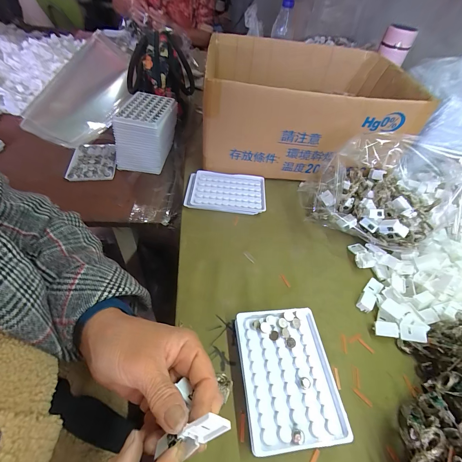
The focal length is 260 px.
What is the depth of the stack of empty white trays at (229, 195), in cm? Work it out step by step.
Opposite edges: (186, 188), (265, 197)
True size ~ 14.6 cm
Apparent size = sqrt((265 - 186)**2 + (197 - 188)**2) = 80 px
Distance = focal length * true size / apparent size = 260 * 14.6 / 80 = 47.5 cm
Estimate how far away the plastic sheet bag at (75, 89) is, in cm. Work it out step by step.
Opposite edges: (125, 51), (45, 140)
True size ~ 32.5 cm
Apparent size = sqrt((125 - 45)**2 + (140 - 51)**2) = 120 px
Distance = focal length * true size / apparent size = 260 * 32.5 / 120 = 70.4 cm
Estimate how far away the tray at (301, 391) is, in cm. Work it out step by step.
Opposite edges: (283, 309), (302, 450)
True size ~ 15.4 cm
Apparent size = sqrt((302 - 283)**2 + (450 - 309)**2) = 142 px
Distance = focal length * true size / apparent size = 260 * 15.4 / 142 = 28.2 cm
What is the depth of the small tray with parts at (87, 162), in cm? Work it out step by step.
Opposite edges: (68, 164), (116, 164)
True size ~ 10.5 cm
Apparent size = 116 - 68 = 48 px
Distance = focal length * true size / apparent size = 260 * 10.5 / 48 = 56.9 cm
